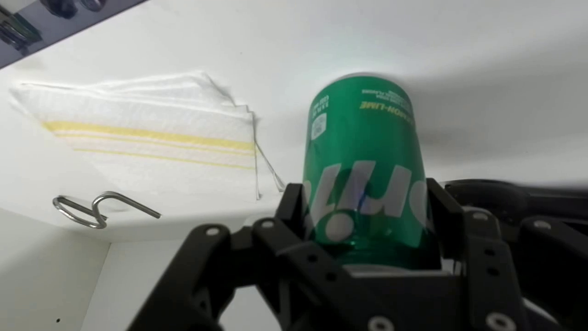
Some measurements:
How much is the width of the green can? 5.4 centimetres.
If I'm looking through this camera, how far away is the shelf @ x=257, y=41? 15.9 centimetres.
How far does the shelf sit from the green can @ x=362, y=133? 6.6 centimetres.
Please report the distance between the lens and the green can. 14.8 centimetres.
